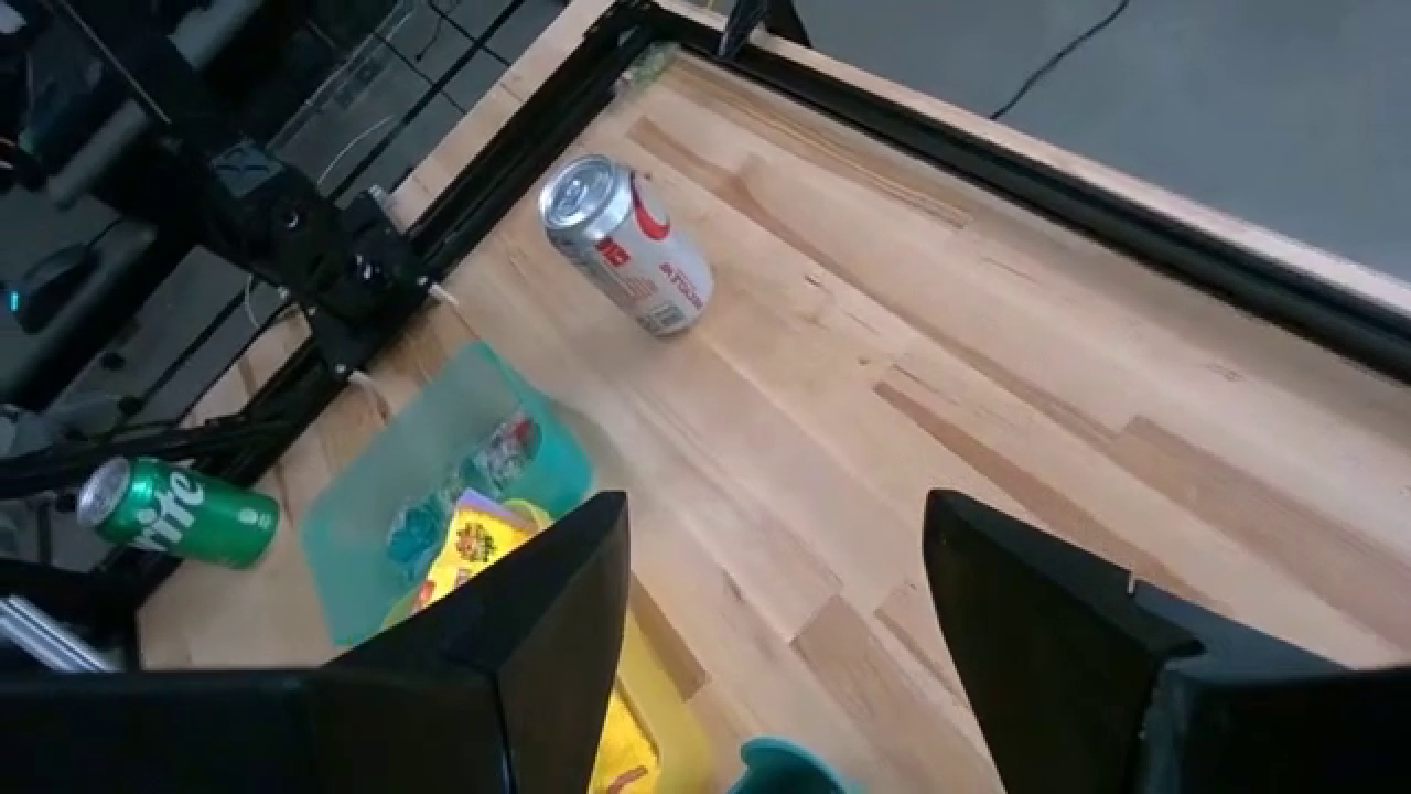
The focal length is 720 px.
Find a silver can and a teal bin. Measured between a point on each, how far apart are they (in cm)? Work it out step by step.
Silver can: at (609, 228), depth: about 41.3 cm
Teal bin: at (477, 437), depth: about 52.8 cm
Offset across the image: about 17.2 cm
Depth offset = 52.8 - 41.3 = 11.5 cm
Straight-line distance = sqrt(offset across the image^2 + depth offset^2) = sqrt(17.2^2 + 11.5^2) = 20.7 cm
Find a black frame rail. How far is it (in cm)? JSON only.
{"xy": [1330, 316], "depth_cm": 31.7}
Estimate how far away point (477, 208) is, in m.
0.663
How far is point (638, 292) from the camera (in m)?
0.453
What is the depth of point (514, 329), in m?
0.584
